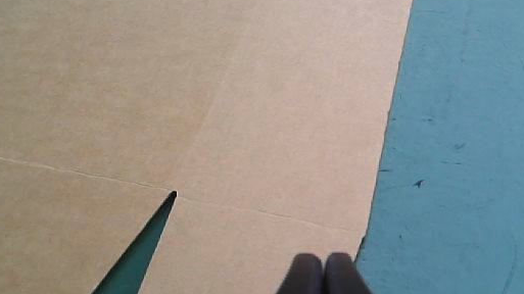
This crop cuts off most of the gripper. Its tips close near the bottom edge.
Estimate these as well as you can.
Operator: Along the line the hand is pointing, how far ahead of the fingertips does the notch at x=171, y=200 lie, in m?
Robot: Around 0.134 m.
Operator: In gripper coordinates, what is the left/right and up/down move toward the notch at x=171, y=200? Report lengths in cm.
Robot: 7.6 cm to the left and 4.1 cm down.
